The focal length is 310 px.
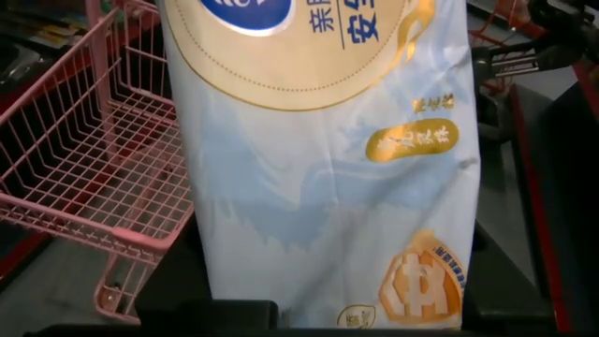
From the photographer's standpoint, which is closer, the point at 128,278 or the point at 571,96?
the point at 128,278

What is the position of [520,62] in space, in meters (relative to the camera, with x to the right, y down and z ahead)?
(1.119, -0.535, 1.488)

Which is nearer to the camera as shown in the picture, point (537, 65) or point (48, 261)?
point (48, 261)

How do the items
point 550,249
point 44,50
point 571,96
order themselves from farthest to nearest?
1. point 571,96
2. point 550,249
3. point 44,50

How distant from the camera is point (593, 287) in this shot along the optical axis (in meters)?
1.290

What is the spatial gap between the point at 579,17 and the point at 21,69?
78.70 inches

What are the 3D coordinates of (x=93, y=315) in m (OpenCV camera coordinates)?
(-0.622, 0.453, 0.988)

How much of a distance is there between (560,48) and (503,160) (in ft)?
2.199

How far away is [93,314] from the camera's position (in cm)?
99.3

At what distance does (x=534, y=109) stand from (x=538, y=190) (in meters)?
0.819

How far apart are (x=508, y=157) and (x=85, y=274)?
7.309ft

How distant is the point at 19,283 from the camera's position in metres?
0.980

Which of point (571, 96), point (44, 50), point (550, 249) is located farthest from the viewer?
point (571, 96)

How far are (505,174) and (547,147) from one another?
401 mm

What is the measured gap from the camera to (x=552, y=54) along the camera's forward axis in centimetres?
143.5

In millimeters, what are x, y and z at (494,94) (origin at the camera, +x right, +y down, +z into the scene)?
(1431, -547, 2155)

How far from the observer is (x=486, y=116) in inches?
68.28

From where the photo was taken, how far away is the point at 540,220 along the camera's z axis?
1.518 m

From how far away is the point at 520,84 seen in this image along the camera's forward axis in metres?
2.301

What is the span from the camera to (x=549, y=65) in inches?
56.99

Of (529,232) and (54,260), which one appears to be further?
(529,232)

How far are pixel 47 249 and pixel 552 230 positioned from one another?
211.5 cm

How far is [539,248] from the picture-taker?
4.732 feet
